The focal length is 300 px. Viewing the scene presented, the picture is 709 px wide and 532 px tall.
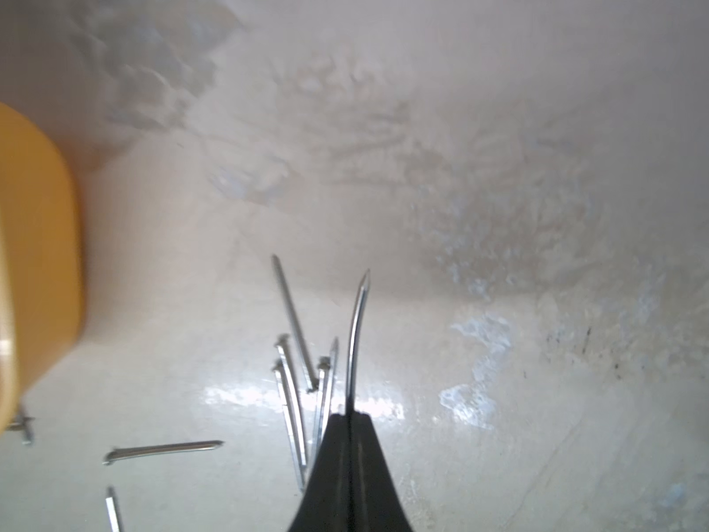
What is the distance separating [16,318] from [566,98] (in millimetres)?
269

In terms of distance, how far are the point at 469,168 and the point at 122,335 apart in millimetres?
224

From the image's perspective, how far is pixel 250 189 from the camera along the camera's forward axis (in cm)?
16.9

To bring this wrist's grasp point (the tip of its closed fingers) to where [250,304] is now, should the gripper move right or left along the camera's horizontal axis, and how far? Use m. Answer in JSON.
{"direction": "left", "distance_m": 0.060}

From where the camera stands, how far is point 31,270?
0.132m

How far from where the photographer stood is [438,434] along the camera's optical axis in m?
0.172

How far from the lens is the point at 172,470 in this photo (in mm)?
188

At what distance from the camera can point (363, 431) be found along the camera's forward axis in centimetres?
8.5

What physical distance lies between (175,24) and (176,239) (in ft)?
0.368

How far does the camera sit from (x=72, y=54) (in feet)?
0.561

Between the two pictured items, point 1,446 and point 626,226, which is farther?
point 1,446

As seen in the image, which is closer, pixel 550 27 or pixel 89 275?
pixel 550 27

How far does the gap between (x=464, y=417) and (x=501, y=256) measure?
86 millimetres

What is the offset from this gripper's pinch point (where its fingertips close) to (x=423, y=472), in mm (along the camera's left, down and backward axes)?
(-41, 62, -79)

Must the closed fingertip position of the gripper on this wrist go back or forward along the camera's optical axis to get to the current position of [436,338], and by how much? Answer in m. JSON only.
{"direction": "forward", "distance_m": 0.072}

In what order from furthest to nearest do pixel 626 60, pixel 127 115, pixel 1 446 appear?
1. pixel 1 446
2. pixel 127 115
3. pixel 626 60

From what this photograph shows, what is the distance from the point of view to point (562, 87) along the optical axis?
0.152 meters

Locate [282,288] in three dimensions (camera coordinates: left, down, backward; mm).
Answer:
(42, 12, -172)

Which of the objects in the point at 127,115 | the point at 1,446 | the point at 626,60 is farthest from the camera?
the point at 1,446

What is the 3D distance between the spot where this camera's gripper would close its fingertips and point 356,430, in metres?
0.012

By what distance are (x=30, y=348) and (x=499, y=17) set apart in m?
0.268

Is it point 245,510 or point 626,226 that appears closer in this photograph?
point 626,226

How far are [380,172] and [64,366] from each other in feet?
0.752

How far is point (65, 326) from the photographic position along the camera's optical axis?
0.531ft

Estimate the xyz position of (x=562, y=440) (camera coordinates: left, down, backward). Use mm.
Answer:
(-114, 89, -167)

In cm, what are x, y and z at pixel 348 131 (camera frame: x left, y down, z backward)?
(0.4, -6.8, -16.2)

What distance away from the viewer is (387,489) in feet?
0.217
